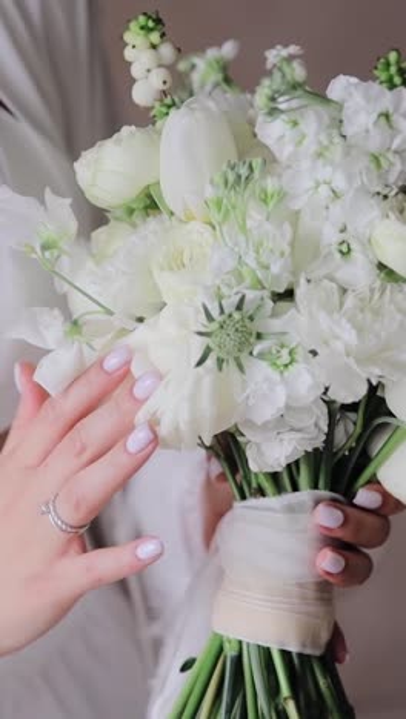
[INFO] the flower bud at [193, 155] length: 4.9 centimetres
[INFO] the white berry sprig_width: 2.1 centimetres
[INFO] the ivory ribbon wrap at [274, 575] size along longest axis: 6.4 centimetres
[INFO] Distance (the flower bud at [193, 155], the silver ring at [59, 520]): 18.5 centimetres
